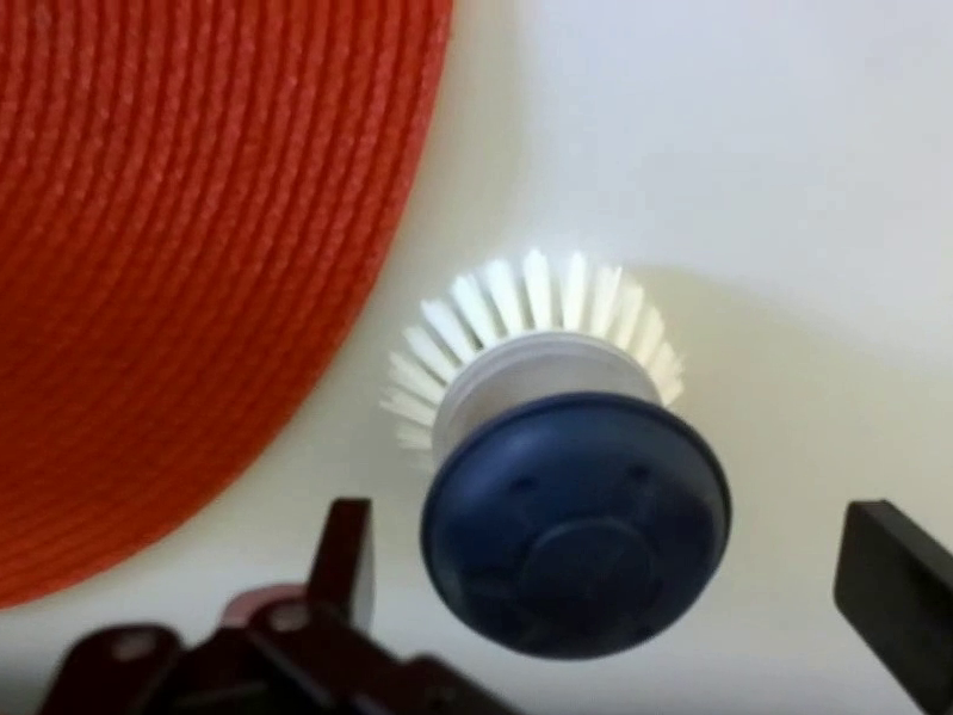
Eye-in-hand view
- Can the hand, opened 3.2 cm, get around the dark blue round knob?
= no
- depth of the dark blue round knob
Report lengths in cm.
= 15.0
